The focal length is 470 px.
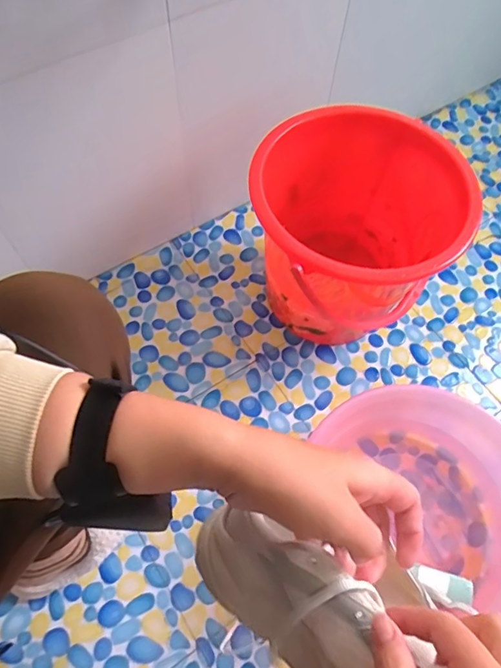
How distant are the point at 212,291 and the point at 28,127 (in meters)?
0.40

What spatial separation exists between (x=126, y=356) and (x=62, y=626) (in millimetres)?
465

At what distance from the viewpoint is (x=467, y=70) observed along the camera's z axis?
1.07 m

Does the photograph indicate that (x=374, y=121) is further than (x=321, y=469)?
Yes

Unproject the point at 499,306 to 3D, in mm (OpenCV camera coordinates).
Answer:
(476, -53, 896)

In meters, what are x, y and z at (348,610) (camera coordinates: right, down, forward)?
(0.058, 0.163, 0.277)

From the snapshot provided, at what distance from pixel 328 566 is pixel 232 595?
10.9cm

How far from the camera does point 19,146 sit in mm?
596

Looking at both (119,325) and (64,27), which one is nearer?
(119,325)

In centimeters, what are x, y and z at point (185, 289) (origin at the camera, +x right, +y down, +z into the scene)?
(-12.2, -8.3, 87.7)

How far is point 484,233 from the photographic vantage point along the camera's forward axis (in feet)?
3.14

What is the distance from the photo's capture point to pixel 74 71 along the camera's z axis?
0.55 metres

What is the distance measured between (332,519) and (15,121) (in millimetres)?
572

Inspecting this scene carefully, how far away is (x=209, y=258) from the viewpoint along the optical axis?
913 mm

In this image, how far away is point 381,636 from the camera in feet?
0.83

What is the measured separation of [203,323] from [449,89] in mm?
805

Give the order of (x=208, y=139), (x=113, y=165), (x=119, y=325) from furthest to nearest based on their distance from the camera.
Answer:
(x=208, y=139)
(x=113, y=165)
(x=119, y=325)

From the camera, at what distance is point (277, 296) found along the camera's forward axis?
2.526 ft

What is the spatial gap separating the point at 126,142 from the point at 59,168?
0.11m

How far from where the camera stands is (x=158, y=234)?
0.89 meters

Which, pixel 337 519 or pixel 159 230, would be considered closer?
pixel 337 519

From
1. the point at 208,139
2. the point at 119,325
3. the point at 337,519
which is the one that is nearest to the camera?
the point at 337,519

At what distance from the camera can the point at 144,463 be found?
268 mm
